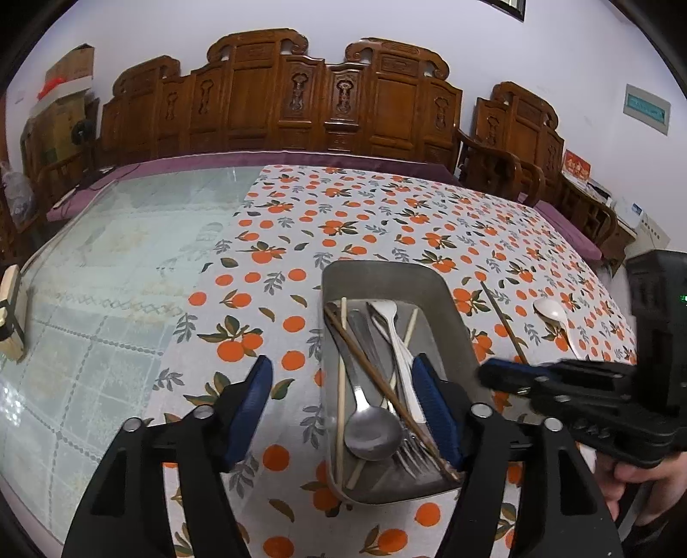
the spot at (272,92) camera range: 97 cm
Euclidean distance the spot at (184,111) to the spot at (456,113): 141 cm
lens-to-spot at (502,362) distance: 15 cm
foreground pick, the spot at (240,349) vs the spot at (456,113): the spot at (240,349)
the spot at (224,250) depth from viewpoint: 33 cm
